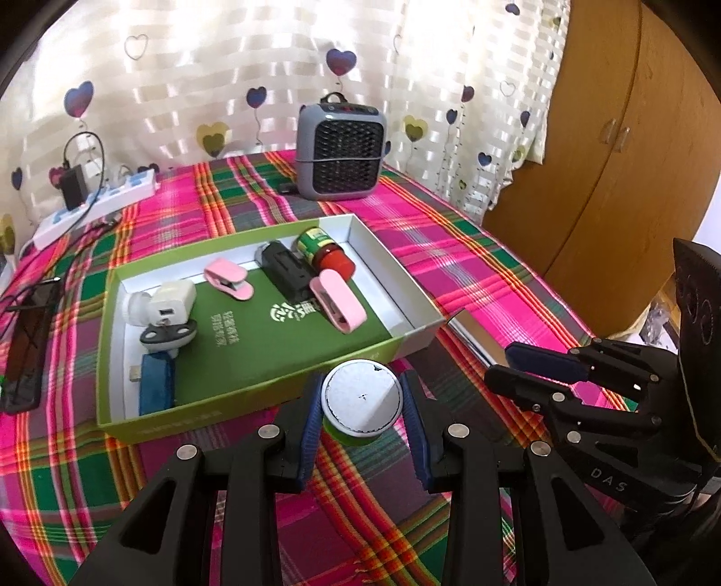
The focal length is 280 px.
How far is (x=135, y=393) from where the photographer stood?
14.1cm

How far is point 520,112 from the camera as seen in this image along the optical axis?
603 mm

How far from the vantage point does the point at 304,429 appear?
81 millimetres

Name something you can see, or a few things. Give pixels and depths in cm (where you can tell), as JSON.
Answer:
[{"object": "grey fan heater", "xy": [340, 147], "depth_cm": 29.7}, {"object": "white power strip", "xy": [97, 208]}, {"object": "shallow green-and-white box", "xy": [253, 397], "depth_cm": 14.2}, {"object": "black adapter", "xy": [72, 189]}]

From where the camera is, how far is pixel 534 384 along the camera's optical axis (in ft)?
0.411

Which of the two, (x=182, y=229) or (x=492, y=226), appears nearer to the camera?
(x=182, y=229)

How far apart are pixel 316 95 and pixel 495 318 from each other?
1.738 feet

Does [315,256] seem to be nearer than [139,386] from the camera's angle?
No

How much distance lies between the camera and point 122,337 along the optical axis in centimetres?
16.3

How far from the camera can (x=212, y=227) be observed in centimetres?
27.8

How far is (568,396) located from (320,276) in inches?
6.95

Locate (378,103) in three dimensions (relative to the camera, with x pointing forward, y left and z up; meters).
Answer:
(0.479, -0.040, 0.437)

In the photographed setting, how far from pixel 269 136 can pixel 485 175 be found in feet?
2.256

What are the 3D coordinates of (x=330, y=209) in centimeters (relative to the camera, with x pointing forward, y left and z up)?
(33.3, 3.8, 12.1)

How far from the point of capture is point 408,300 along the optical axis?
0.740ft

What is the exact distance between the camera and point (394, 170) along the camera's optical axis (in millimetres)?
501

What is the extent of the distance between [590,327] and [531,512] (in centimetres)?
108.4

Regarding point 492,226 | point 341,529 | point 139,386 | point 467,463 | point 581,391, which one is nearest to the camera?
point 467,463
